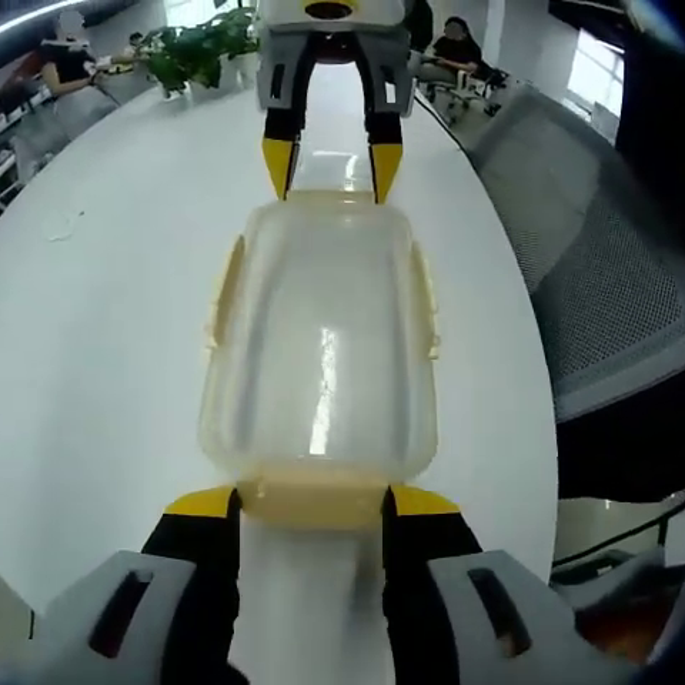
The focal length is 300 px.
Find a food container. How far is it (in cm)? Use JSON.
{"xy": [320, 403], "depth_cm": 18.6}
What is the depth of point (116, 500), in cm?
16.1
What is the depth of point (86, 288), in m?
0.26
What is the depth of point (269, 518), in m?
0.11
